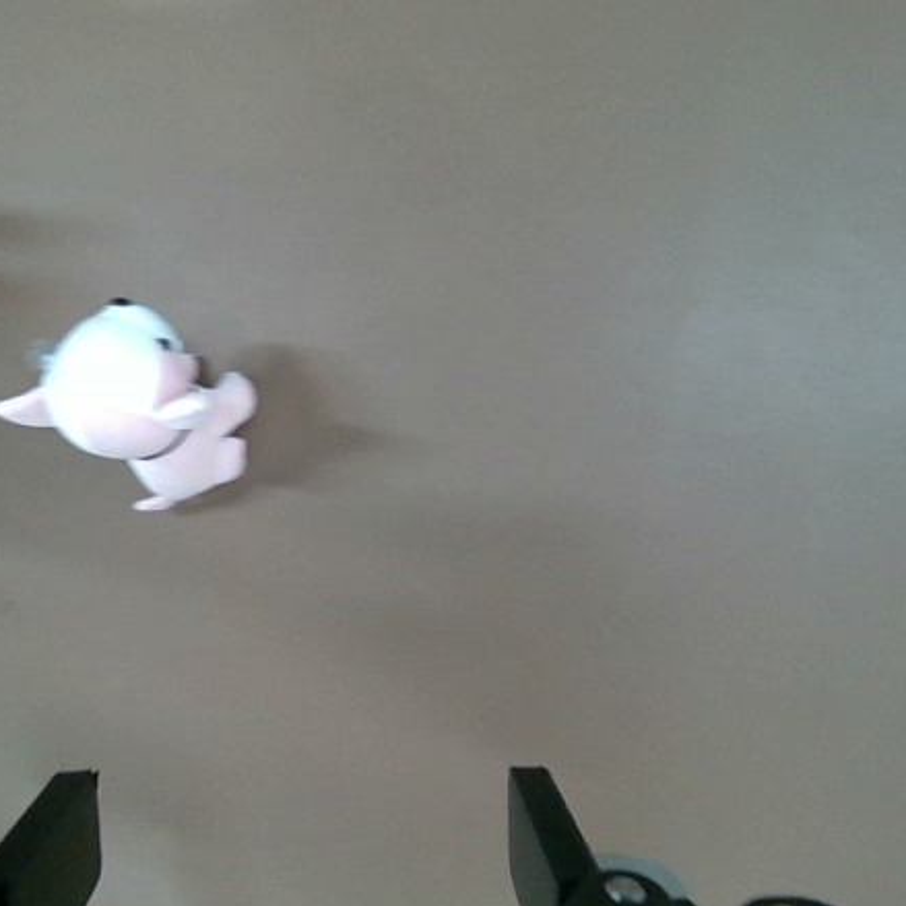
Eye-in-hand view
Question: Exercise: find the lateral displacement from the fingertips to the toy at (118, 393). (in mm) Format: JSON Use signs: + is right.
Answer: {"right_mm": -149}

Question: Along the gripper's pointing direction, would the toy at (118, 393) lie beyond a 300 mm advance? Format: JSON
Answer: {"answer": true}

